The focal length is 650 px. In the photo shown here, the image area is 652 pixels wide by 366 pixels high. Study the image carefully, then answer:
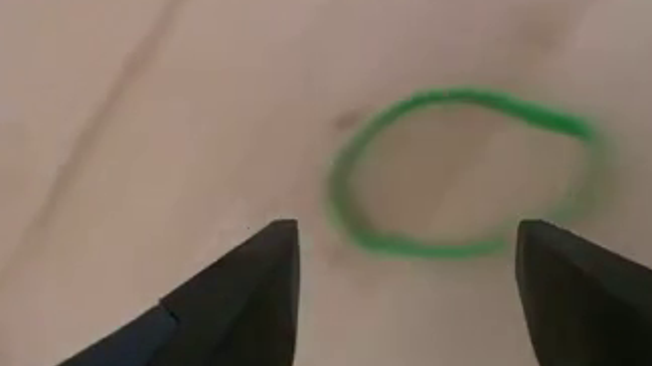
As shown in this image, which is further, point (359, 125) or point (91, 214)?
point (91, 214)

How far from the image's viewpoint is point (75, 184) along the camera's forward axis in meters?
0.20

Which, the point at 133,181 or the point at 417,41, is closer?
the point at 417,41

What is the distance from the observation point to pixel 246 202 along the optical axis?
0.605 ft

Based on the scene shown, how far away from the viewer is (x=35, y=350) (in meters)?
0.21

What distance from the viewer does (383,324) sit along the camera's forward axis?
0.18 m

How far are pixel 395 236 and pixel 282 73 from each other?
54 mm

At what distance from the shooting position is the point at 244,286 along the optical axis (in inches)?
3.17

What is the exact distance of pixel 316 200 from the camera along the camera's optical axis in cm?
18.0

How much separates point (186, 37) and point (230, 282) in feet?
0.38

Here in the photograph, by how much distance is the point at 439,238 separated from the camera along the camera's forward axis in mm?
175

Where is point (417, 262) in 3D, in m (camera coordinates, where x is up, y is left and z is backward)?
(-0.021, -0.025, -0.177)

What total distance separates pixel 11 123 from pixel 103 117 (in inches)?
1.19

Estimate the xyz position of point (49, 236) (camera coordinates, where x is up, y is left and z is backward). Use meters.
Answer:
(-0.016, 0.083, -0.199)

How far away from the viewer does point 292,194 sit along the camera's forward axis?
0.595 ft

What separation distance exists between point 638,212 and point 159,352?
5.40 inches

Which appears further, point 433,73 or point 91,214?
point 91,214

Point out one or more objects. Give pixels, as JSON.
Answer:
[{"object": "green band", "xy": [463, 171]}]
